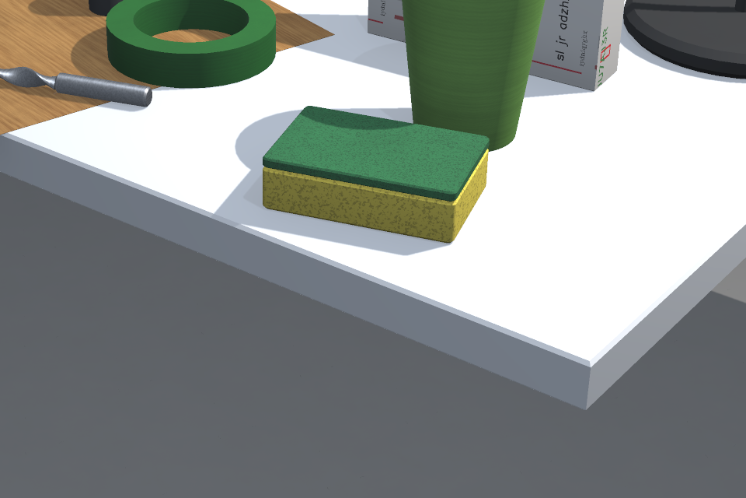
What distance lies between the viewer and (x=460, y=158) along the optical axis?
0.988 metres

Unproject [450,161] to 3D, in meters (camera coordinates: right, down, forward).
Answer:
(0.043, -0.049, 0.984)

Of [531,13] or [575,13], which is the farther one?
[575,13]

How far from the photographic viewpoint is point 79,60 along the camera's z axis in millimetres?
1162

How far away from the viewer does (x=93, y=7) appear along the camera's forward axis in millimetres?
1226

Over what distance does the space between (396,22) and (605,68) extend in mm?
148

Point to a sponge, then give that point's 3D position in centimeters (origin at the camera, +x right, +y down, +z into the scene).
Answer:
[376, 173], at (0.2, -4.1, 96.9)

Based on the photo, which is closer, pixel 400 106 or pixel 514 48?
pixel 514 48

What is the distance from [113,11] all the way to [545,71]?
0.288m

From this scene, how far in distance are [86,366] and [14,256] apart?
0.961ft

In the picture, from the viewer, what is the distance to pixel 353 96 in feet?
3.697

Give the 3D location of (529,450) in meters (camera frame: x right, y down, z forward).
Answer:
(0.183, 0.235, 2.073)

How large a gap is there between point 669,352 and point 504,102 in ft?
4.148

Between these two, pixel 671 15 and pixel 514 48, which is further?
pixel 671 15

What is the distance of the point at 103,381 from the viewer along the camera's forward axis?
216.7 cm

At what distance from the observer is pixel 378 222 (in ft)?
3.205

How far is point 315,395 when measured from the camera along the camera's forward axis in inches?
84.83

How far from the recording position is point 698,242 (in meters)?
0.980
